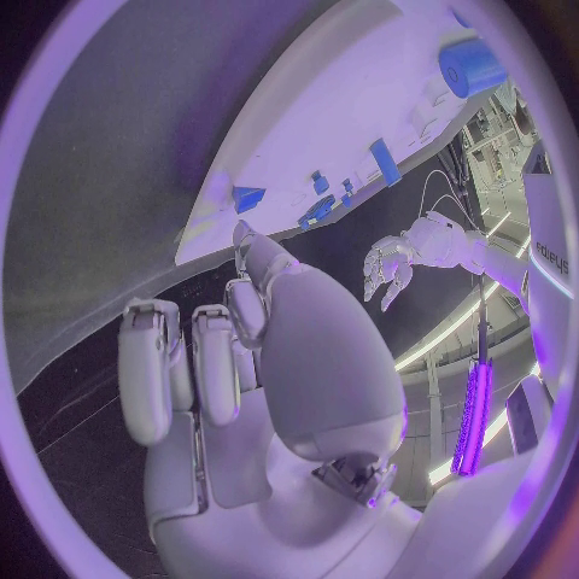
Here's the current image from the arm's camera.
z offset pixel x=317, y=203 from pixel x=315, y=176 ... 13.8 centimeters
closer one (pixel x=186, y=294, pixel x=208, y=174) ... Pixel x=208, y=174
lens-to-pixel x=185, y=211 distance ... 9.8 centimeters
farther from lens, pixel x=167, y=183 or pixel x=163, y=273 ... Pixel x=163, y=273
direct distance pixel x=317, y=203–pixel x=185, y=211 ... 21.8 centimeters
